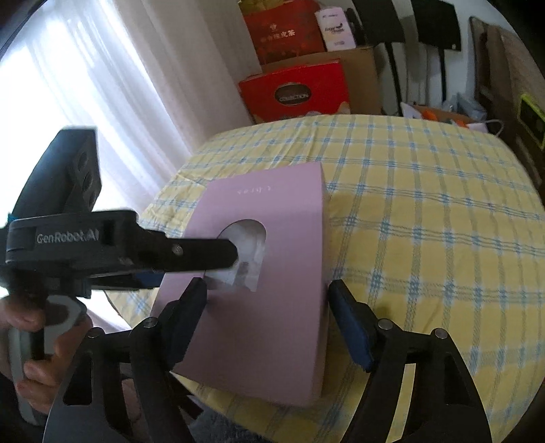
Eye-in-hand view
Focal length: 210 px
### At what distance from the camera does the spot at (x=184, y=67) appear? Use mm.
Maybe 347 mm.

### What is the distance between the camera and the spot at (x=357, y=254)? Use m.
0.142 m.

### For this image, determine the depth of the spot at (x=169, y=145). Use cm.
The depth is 42.4 cm.

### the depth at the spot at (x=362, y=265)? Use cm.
Its depth is about 13.5 cm.

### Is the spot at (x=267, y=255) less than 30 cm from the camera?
Yes.

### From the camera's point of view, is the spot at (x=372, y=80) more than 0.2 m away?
Yes.

